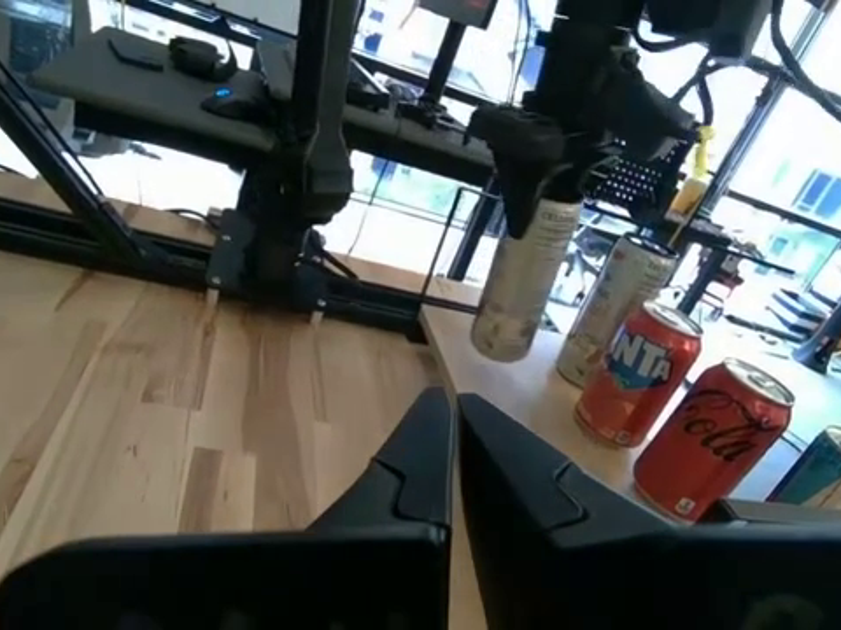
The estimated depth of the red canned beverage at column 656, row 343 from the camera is 0.455 m.
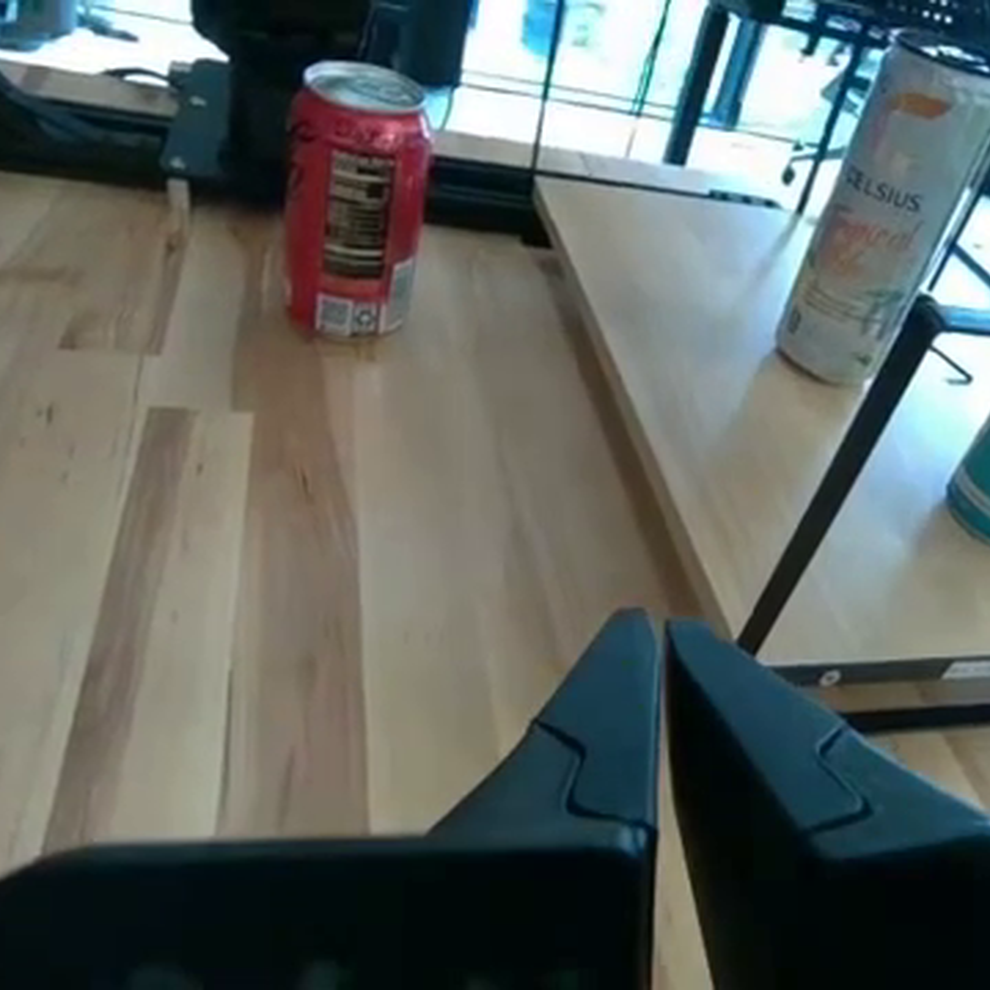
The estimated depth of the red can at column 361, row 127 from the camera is 0.387 m.
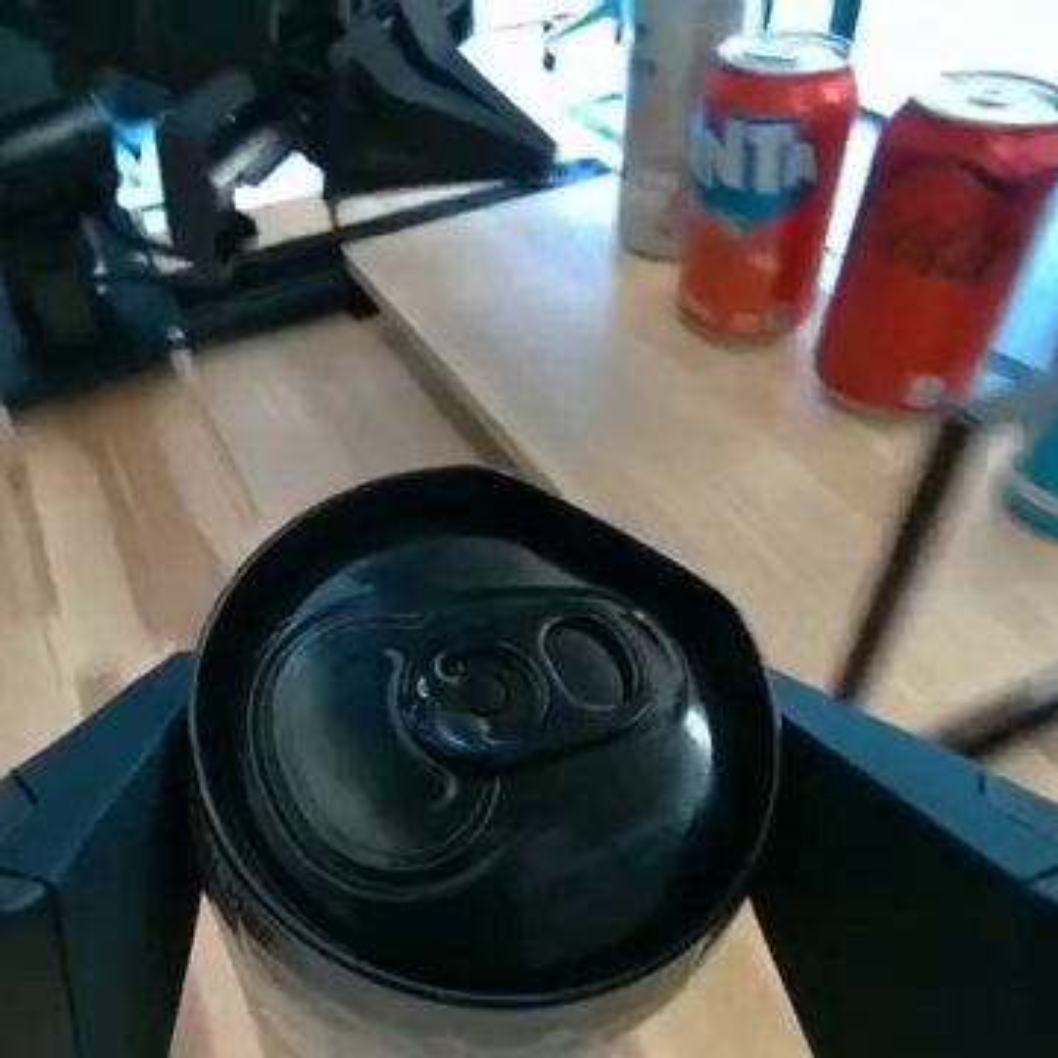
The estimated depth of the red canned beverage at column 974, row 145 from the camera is 0.319 m.
